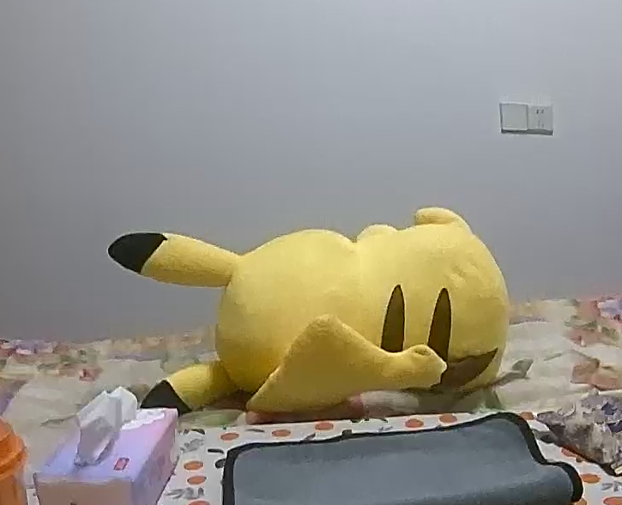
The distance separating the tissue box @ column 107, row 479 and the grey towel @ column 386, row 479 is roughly 0.24 meters.
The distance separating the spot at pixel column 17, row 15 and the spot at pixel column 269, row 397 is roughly 1.62 meters.
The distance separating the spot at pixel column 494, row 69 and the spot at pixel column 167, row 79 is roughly 0.97 meters.
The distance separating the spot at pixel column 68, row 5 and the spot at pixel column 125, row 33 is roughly 0.21 meters.
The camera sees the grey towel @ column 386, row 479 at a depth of 0.53 meters.
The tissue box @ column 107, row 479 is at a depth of 0.47 meters.
